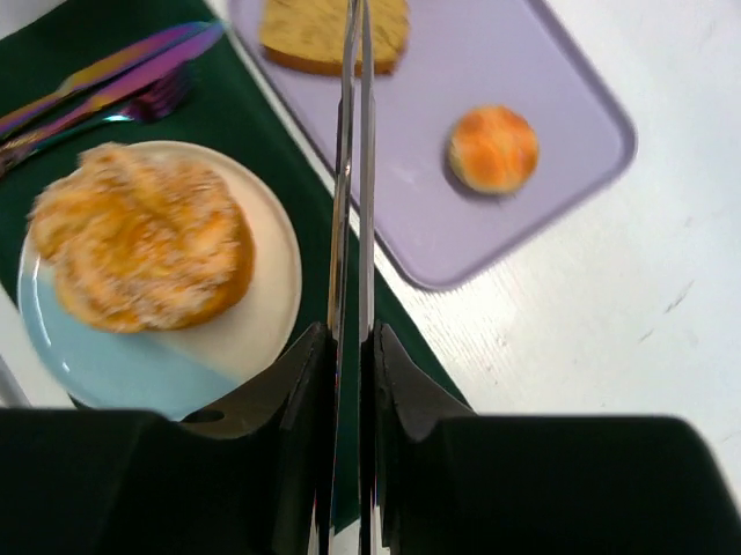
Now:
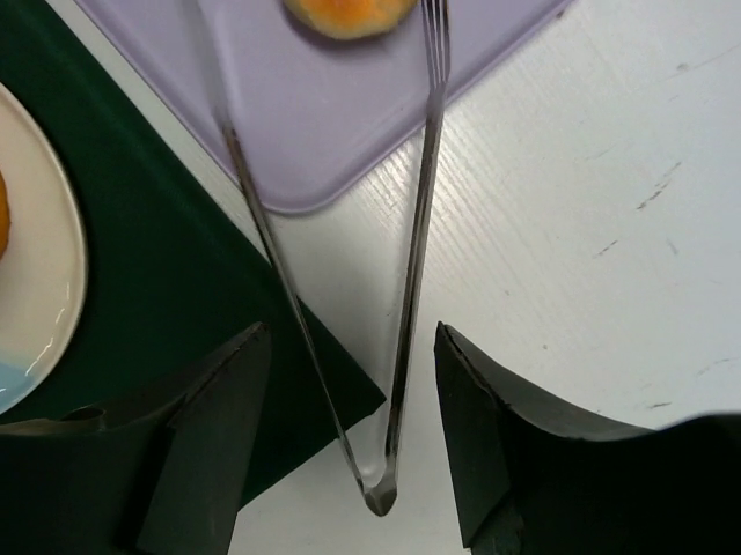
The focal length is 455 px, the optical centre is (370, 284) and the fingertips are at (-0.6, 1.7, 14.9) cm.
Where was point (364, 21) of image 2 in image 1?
[494, 185]
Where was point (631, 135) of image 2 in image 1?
[658, 261]
